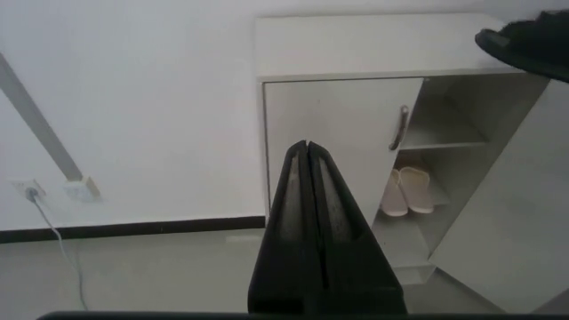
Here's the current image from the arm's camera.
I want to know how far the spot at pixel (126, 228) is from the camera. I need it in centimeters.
108.1 centimeters from the camera.

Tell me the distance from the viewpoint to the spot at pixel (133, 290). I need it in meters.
0.987 meters.

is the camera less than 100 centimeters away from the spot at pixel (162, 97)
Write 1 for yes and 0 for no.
1

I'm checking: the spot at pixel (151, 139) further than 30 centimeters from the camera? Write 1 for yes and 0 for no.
1

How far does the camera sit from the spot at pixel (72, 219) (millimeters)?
Its depth is about 1039 millimeters.

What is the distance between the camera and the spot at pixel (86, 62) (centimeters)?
The spot at pixel (86, 62) sits about 67.5 centimeters away.

